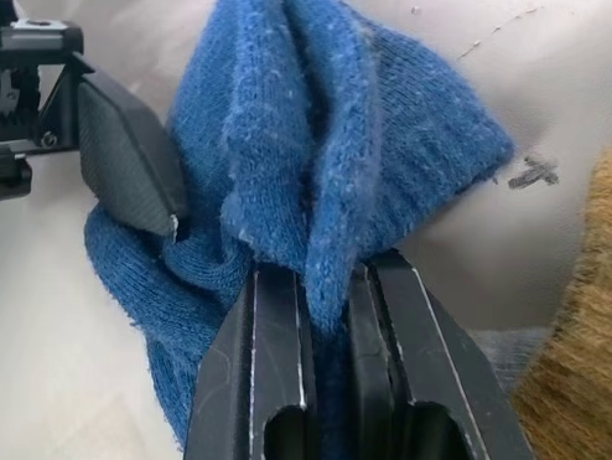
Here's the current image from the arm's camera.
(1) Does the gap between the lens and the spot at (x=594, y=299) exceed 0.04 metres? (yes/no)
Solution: yes
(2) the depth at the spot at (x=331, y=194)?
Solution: about 0.074 metres
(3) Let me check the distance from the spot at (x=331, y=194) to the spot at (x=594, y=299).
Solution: about 0.047 metres
